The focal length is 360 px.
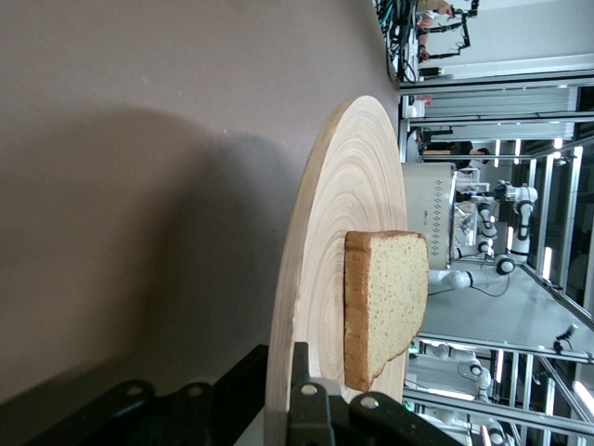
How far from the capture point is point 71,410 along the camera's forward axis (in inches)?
5.38

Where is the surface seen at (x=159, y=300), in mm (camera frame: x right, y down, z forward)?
(-70, 37, 179)

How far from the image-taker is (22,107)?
4.51 inches

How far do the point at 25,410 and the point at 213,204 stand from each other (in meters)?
0.130

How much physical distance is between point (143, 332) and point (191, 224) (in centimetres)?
6.1

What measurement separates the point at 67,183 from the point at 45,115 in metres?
0.024

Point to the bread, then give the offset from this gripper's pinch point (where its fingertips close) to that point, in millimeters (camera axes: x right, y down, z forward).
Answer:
(384, 303), offset (67, -11, 77)

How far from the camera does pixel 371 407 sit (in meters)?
0.107

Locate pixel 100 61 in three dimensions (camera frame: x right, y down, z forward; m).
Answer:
(-0.079, -0.065, 0.140)

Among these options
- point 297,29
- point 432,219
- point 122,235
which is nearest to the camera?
point 122,235

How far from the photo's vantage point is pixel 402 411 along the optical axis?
0.348 ft

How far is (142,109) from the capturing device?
6.39 inches

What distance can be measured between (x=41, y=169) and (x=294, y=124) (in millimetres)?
250

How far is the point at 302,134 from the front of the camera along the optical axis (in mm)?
365

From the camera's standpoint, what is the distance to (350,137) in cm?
20.4

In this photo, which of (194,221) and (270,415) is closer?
(270,415)

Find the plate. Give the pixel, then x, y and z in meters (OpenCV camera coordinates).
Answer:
[343, 204], at (0.027, -0.013, 0.220)

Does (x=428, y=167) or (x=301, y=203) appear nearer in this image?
(x=301, y=203)

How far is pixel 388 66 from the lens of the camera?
99.1 centimetres
